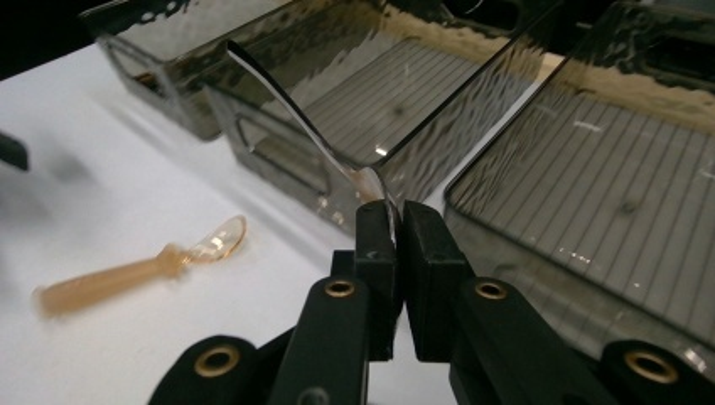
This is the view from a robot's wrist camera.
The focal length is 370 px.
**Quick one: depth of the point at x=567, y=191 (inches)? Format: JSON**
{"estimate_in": 10.0}

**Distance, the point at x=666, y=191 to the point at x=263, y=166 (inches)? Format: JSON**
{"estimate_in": 11.0}

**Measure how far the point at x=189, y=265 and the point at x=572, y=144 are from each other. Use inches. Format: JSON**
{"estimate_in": 11.6}

